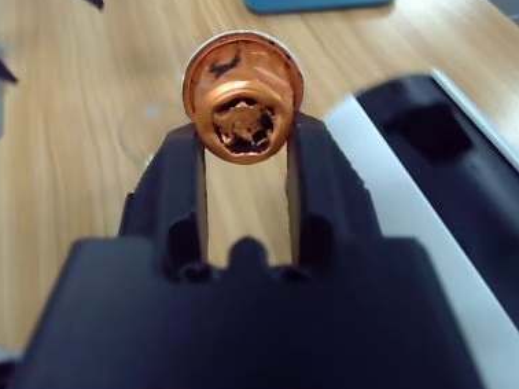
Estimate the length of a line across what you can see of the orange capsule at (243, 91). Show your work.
Actual span ≈ 3.6 cm
Edge pixels: (243, 32), (243, 164)
Apparent span = 164 - 32 = 132 px
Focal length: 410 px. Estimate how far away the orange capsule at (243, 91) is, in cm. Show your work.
Distance = focal length * actual span / apparent span = 410 * 3.6 / 132 = 11.2 cm
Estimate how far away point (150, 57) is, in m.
0.592
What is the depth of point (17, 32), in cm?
64.4
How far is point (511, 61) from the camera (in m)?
0.540
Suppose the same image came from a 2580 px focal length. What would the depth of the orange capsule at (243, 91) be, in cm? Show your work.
Distance = focal length * actual span / apparent span = 2580 * 3.6 / 132 = 70.4 cm
